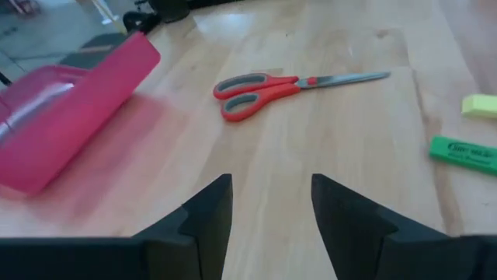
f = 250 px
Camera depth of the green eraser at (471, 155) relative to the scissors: closer.
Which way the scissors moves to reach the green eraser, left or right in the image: right.
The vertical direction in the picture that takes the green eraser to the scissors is up.
